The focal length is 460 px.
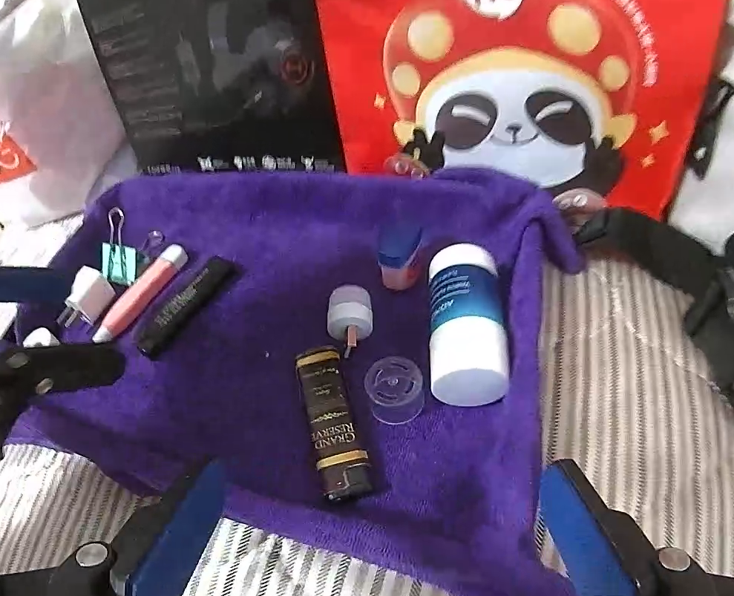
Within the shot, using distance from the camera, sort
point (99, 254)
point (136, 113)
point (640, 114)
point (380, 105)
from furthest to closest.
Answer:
point (136, 113)
point (99, 254)
point (380, 105)
point (640, 114)

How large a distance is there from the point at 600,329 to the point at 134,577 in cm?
24.5

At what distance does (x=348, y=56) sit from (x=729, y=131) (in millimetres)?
232

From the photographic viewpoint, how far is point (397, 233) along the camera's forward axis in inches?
9.63

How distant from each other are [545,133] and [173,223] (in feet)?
0.89

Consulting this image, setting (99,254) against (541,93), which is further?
(99,254)

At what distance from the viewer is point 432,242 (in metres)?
0.28

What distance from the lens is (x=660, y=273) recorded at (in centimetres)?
24.5

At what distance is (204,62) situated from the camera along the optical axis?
0.29m

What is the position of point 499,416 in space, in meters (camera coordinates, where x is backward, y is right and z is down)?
(-0.200, 0.061, 0.054)

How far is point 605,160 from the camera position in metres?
0.24

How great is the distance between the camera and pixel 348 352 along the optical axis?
0.23 meters

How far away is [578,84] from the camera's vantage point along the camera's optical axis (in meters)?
0.22

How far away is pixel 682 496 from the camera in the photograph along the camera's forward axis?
0.16 metres

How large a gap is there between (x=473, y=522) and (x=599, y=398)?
103mm

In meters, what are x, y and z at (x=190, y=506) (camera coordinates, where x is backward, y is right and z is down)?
(-0.084, -0.038, 0.043)

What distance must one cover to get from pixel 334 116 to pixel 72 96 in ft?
0.78

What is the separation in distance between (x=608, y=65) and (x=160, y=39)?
30.2 cm

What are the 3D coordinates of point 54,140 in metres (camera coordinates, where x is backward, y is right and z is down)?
(-0.316, -0.274, -0.145)

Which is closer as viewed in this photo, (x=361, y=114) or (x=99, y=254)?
(x=361, y=114)

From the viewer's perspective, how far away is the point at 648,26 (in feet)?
0.58

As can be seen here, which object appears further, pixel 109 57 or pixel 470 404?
pixel 109 57

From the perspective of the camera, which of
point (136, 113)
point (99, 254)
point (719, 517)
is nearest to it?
point (719, 517)
